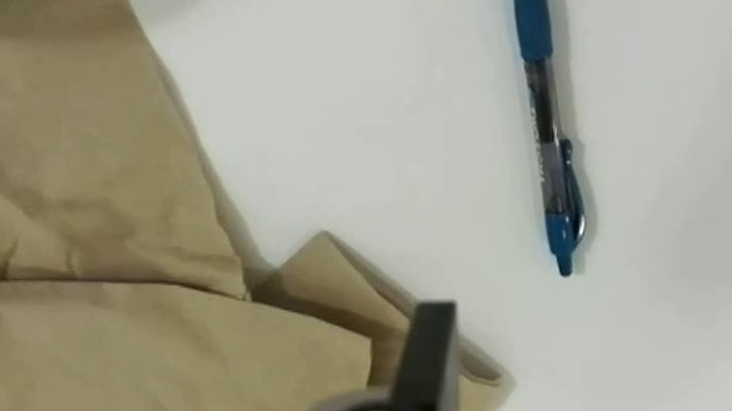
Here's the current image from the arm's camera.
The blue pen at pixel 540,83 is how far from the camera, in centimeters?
31.2 cm
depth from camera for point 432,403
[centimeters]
12.4 cm
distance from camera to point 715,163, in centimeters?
32.5 cm
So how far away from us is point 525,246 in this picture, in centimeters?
35.0 cm
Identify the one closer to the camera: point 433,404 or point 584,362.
Point 433,404
